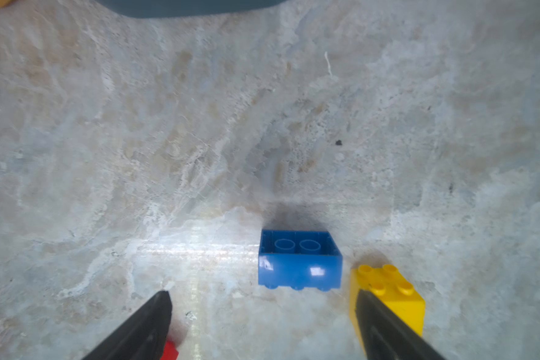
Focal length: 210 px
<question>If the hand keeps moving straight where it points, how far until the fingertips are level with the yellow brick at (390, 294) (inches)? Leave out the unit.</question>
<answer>0.8</answer>
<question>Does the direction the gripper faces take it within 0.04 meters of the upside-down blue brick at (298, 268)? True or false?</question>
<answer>True.</answer>
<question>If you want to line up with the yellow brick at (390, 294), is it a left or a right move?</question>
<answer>right</answer>
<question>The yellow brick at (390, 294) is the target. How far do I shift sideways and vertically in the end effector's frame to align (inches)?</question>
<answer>right: 3.0, down: 0.9</answer>
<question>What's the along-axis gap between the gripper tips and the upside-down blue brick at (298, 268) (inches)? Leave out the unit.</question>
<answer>1.0</answer>
